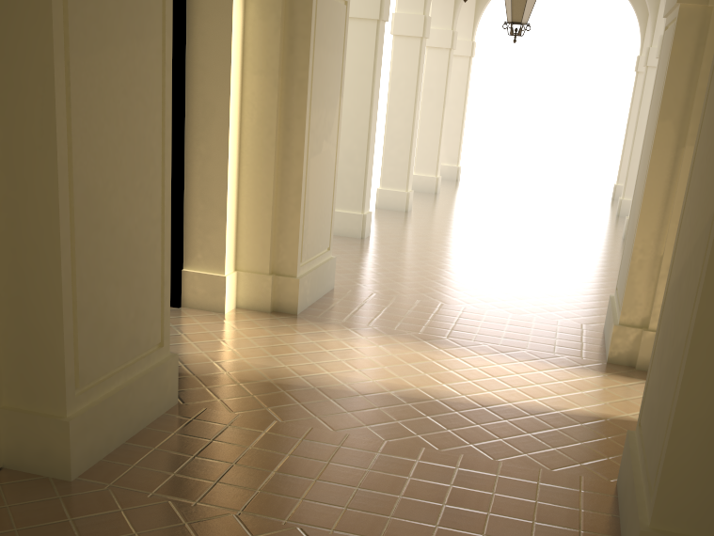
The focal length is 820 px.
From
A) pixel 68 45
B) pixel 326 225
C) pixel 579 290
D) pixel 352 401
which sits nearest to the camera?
pixel 68 45

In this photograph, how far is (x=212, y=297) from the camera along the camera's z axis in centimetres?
932

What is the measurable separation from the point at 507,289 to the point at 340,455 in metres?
6.31

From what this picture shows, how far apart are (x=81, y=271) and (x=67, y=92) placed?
1.06m

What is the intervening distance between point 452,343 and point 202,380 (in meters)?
2.94

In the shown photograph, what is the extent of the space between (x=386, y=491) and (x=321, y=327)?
3800mm

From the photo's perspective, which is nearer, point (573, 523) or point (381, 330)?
point (573, 523)

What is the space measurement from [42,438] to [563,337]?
6180 mm

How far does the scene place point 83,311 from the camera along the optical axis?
5.30 metres

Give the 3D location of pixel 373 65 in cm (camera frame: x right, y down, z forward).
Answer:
(29, -331, 1408)

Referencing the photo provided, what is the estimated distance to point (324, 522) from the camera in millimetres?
4987

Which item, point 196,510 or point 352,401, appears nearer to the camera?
point 196,510

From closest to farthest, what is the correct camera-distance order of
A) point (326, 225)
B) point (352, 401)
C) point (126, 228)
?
point (126, 228) → point (352, 401) → point (326, 225)

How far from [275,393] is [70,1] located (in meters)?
3.48

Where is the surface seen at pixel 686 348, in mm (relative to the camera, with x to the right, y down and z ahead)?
(1725, 418, 4241)

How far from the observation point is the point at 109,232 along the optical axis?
5.51 metres

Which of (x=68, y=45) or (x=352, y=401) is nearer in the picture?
(x=68, y=45)

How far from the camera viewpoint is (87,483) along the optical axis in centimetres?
525

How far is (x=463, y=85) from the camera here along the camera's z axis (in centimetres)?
2501

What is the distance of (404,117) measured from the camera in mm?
17913

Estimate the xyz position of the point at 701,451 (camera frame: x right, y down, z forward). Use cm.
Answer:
(183, 97, 424)

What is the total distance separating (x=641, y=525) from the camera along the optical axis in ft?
14.4

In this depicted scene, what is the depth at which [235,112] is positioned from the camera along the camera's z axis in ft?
29.7
